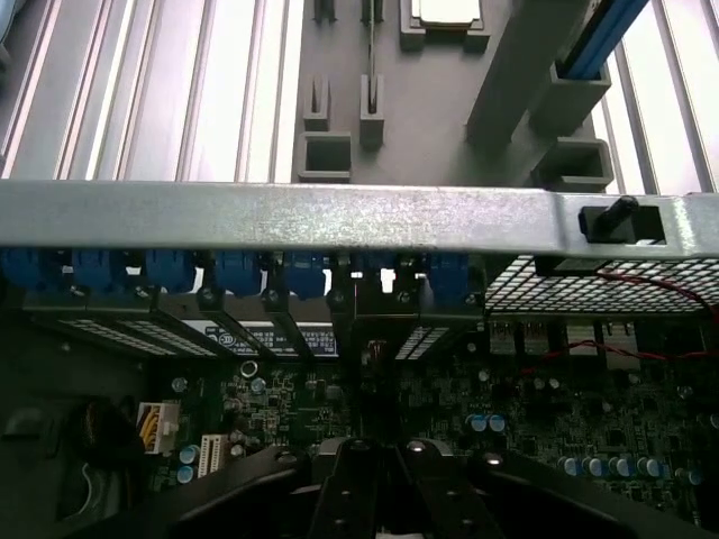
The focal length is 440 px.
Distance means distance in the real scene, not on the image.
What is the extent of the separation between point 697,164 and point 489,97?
168 millimetres

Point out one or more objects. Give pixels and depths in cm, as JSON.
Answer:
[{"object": "thin card", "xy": [375, 382], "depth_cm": 23.6}, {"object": "blue slot clips", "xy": [447, 277], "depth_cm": 12.8}]

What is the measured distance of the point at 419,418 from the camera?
0.758 feet

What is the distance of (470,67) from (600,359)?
22.8cm

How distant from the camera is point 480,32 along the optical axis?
1.052ft

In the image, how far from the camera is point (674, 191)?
0.30 meters

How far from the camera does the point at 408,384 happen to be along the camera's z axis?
23.7cm

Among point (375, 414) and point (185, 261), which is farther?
point (375, 414)

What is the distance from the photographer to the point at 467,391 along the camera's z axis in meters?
0.24

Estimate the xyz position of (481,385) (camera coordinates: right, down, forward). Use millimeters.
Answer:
(65, 59, 235)

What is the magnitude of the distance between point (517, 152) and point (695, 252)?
22.0cm

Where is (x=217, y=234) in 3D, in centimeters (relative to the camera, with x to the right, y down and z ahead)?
(-3.2, -0.9, 9.9)

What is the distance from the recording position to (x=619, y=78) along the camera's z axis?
33.3 cm

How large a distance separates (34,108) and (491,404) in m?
0.37

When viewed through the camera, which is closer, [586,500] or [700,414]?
[586,500]

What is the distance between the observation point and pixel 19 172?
11.70 inches

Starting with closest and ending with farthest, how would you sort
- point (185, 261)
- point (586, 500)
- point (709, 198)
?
point (586, 500), point (709, 198), point (185, 261)

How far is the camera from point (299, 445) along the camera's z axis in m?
0.23
